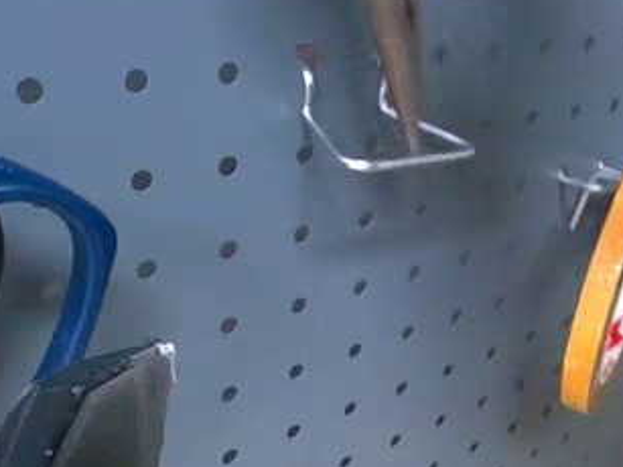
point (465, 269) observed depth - 0.295 m
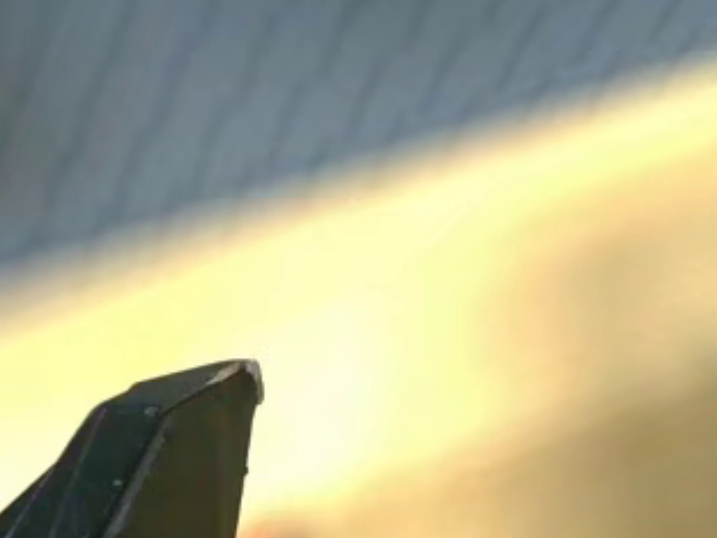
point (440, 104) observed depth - 0.286 m
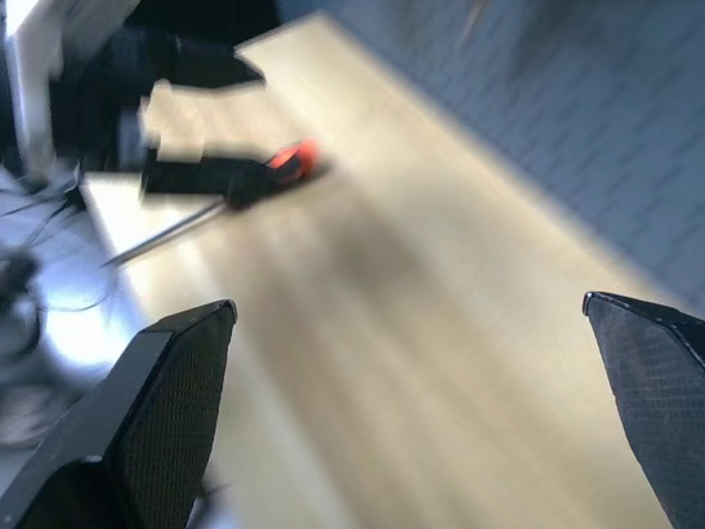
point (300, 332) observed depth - 0.353 m
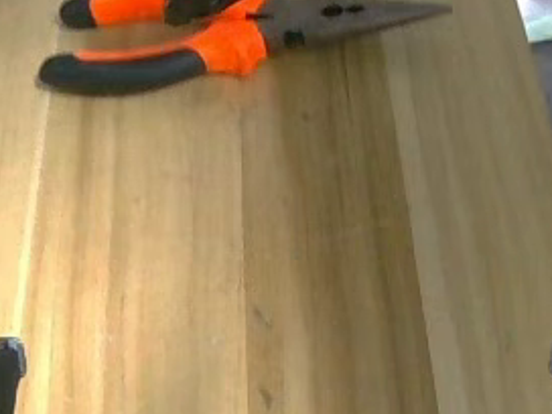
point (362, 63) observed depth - 0.342 m
